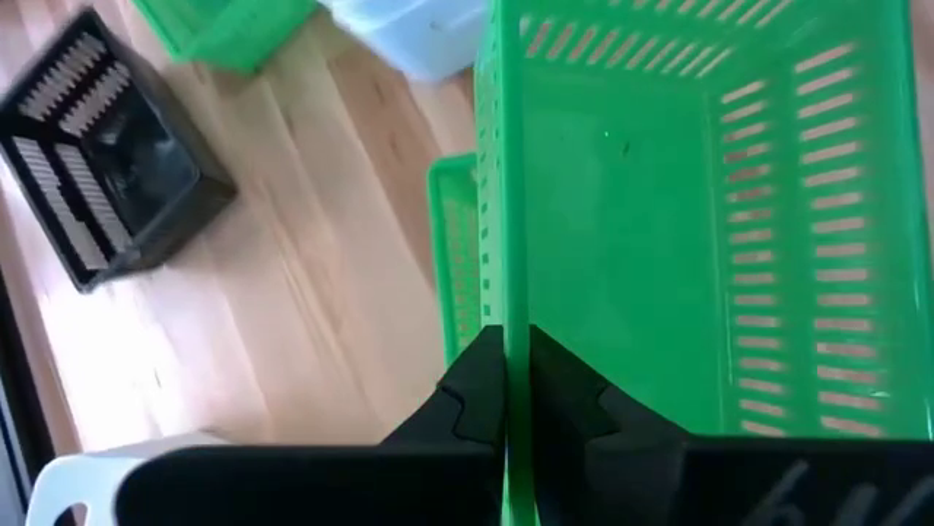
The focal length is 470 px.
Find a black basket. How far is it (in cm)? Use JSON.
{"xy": [121, 174], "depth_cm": 35.0}
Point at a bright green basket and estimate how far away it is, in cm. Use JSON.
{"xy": [702, 219], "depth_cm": 17.8}
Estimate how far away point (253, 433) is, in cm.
31.0
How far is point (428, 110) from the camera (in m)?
0.294
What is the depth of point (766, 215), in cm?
16.6
